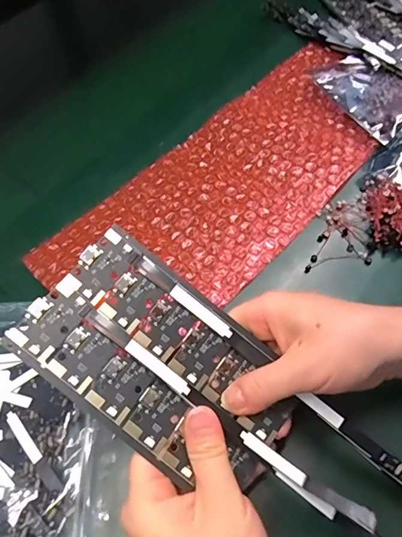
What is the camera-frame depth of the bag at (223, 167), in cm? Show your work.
Opposite edges: (40, 282), (341, 56)
Real size across the view: about 32.1 cm
Size in the image = sqrt((341 - 40)^2 + (282 - 56)^2) = 376 px
Focal length: about 410 px
Distance = focal length * real size / size in the image = 410 * 32.1 / 376 = 35.0 cm
